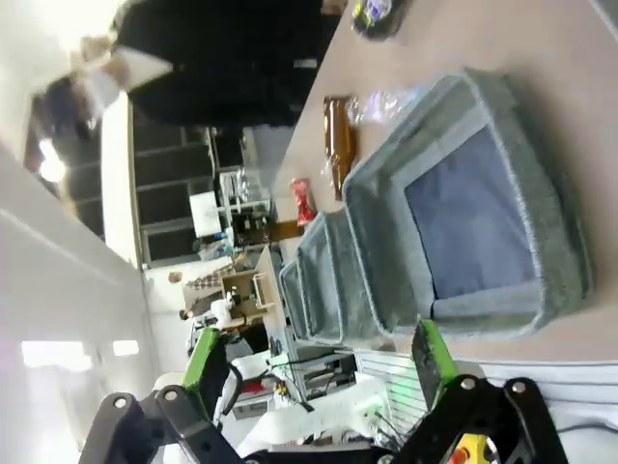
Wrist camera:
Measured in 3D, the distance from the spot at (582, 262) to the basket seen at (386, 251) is 0.29 meters.
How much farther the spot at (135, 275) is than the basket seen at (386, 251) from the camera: 5.34 meters.
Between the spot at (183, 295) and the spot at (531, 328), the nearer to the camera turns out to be the spot at (531, 328).
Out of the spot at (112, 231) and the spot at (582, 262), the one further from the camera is the spot at (112, 231).
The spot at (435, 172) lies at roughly 0.41 meters from the camera.
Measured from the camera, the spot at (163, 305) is 5.86 meters away.
